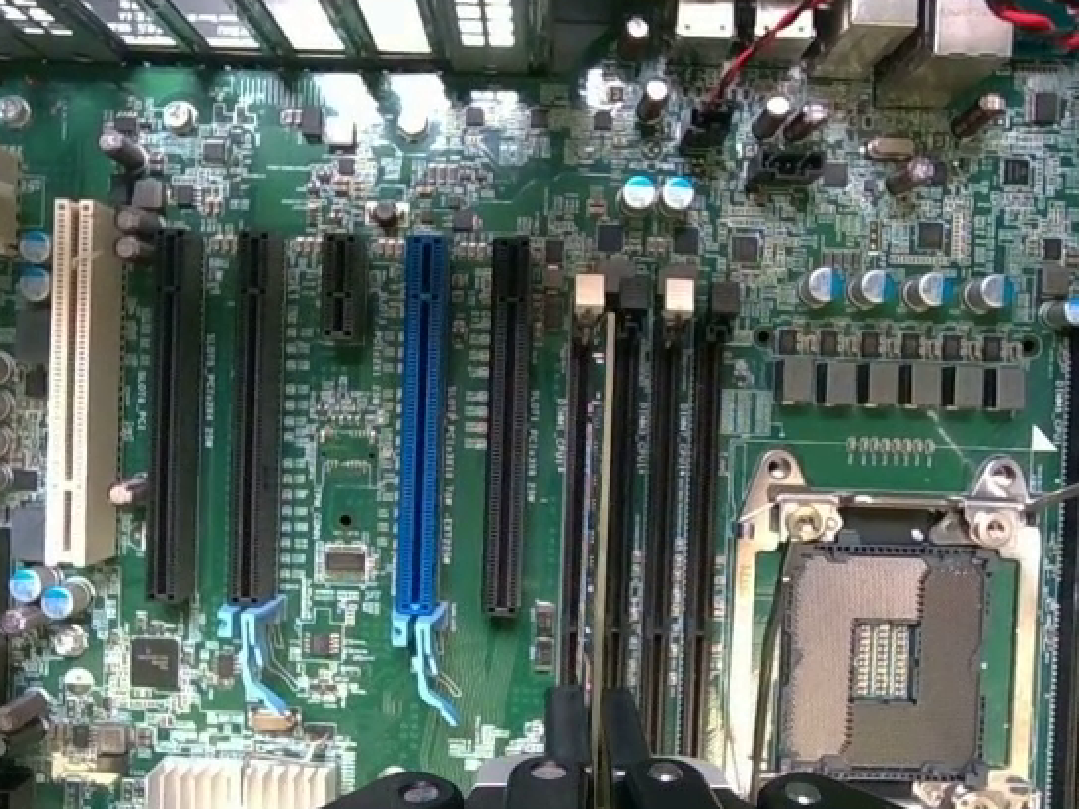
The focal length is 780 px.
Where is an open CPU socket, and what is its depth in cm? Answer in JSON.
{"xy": [880, 642], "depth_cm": 19.3}
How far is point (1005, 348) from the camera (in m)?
0.192
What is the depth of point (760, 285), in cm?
19.3
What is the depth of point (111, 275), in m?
0.185
